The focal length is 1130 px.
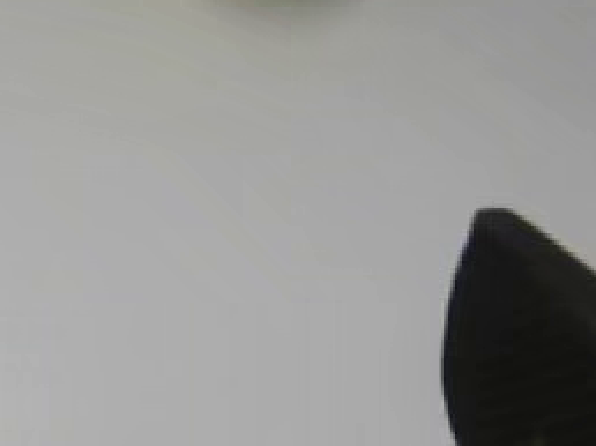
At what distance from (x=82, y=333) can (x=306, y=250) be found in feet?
0.256

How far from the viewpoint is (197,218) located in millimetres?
381

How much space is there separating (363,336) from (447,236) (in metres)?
0.047

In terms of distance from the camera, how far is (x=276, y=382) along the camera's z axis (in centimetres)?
35.6

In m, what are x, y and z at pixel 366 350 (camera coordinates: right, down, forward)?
(0.020, 0.039, 0.364)

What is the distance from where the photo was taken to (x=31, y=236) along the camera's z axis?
1.214ft

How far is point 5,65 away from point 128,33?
48 millimetres

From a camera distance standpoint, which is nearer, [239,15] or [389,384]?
[389,384]

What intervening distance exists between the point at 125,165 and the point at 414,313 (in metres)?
0.107

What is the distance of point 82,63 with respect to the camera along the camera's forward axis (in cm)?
40.8

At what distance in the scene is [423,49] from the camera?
1.403 feet

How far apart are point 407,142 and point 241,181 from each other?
0.061 metres

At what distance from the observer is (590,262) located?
39.0 centimetres

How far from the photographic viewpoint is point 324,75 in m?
0.417

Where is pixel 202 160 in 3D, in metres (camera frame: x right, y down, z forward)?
(-0.033, -0.021, 0.392)

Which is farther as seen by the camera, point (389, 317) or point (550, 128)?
point (550, 128)

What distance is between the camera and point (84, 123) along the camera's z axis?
15.54 inches

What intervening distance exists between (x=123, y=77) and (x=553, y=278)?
1.035 ft

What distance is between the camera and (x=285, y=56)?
0.420 metres

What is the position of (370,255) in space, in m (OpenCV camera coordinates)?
(0.023, 0.010, 0.381)

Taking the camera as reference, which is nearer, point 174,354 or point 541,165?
point 174,354
